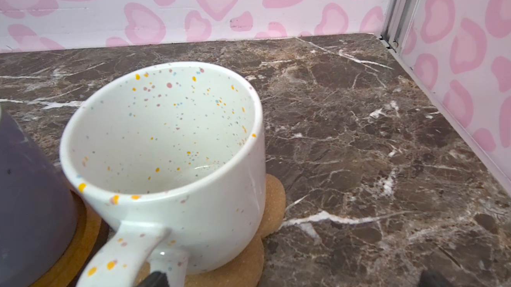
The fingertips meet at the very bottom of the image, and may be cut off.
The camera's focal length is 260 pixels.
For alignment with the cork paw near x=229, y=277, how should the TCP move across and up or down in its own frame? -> left by 3.8 cm, then down by 6.3 cm
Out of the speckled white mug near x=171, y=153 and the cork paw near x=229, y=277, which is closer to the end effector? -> the cork paw
